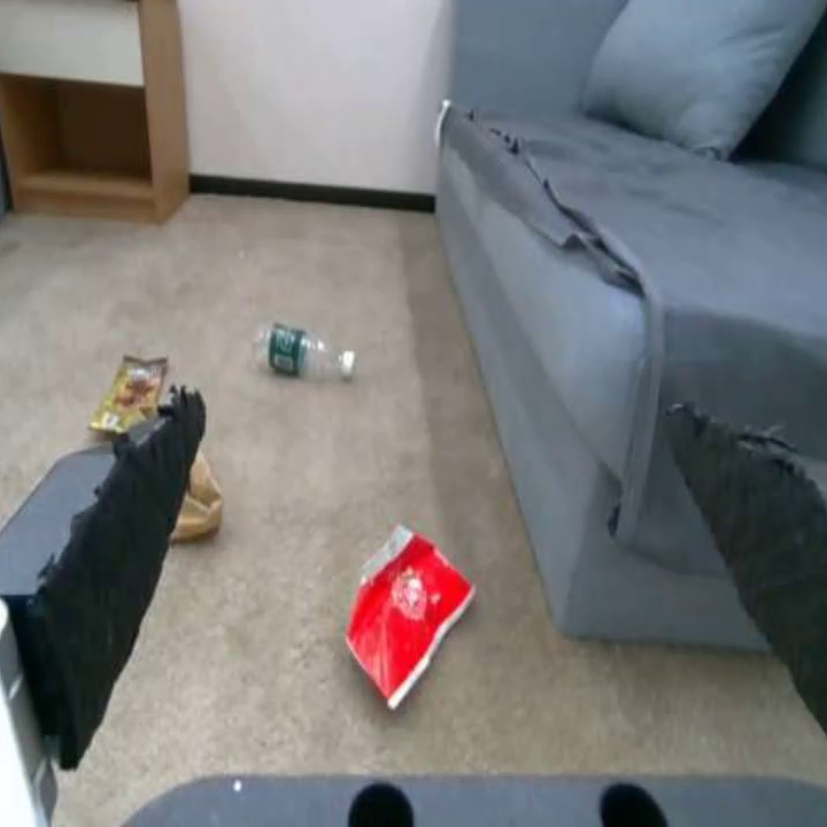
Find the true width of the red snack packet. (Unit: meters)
roughly 0.10 meters
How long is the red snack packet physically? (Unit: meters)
roughly 0.14 meters
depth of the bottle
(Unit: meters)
roughly 0.96 meters
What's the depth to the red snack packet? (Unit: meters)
roughly 0.58 meters
